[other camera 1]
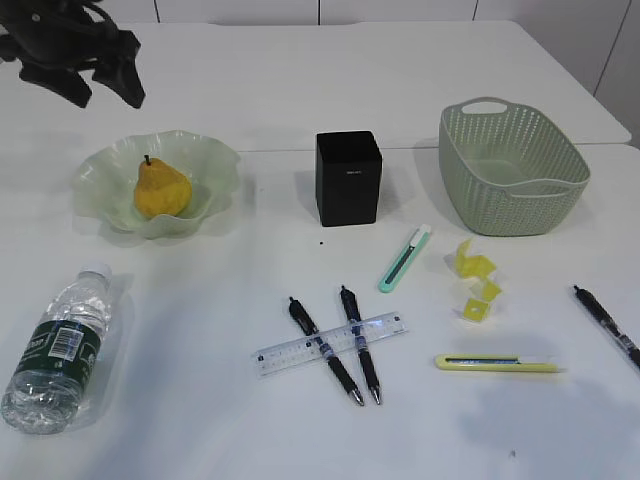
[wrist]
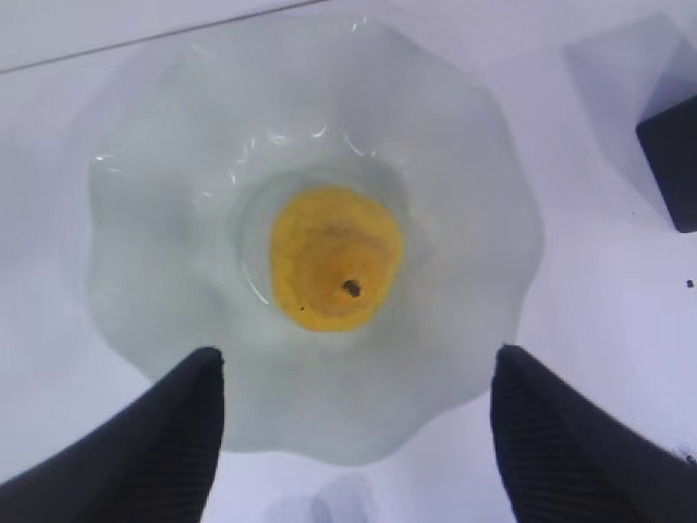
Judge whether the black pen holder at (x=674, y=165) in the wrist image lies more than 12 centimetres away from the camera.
Yes.

